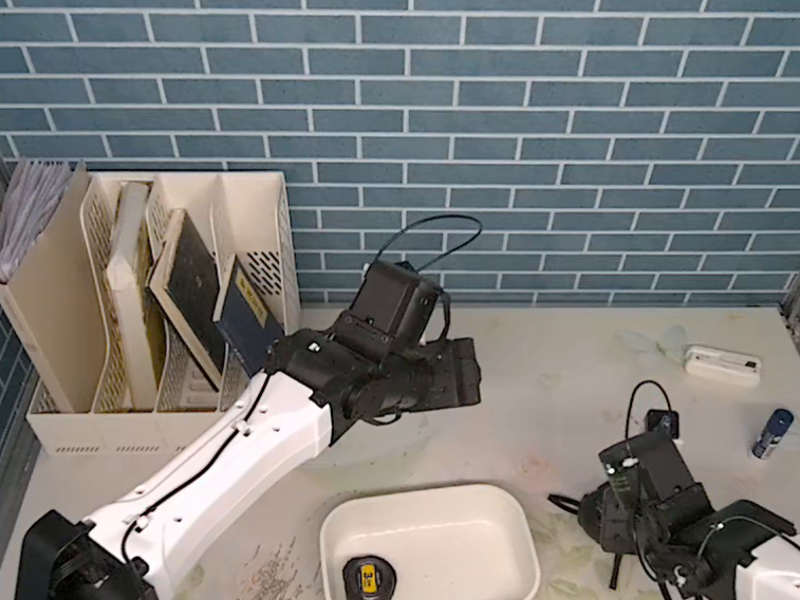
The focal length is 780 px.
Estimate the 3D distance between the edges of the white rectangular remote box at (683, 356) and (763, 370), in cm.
11.8
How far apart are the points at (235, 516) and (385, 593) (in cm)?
40.9
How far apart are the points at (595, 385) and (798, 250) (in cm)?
38.8
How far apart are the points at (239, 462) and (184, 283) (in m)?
0.539
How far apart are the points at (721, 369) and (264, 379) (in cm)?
81.4
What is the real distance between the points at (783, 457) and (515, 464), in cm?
36.5
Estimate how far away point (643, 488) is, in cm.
67.3
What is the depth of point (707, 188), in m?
1.101
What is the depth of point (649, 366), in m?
1.170
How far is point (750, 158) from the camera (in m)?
1.066
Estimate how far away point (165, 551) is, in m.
0.475
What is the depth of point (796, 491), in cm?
104.2
